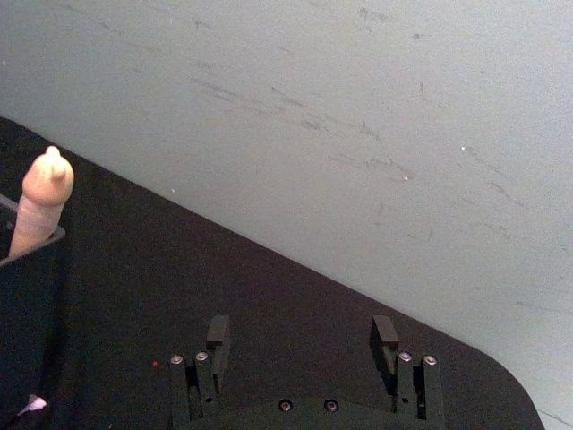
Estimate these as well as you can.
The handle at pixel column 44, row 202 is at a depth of 14.3 centimeters.
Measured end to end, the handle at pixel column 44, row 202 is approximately 4.6 centimeters.
